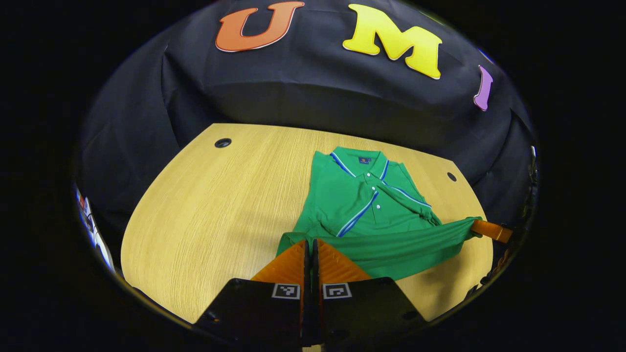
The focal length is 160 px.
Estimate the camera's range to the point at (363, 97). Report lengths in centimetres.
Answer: roughly 40.6 cm
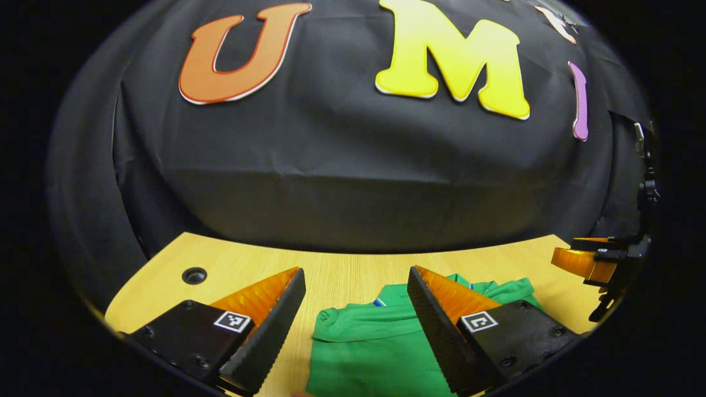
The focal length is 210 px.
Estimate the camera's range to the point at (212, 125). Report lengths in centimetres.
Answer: roughly 31.5 cm
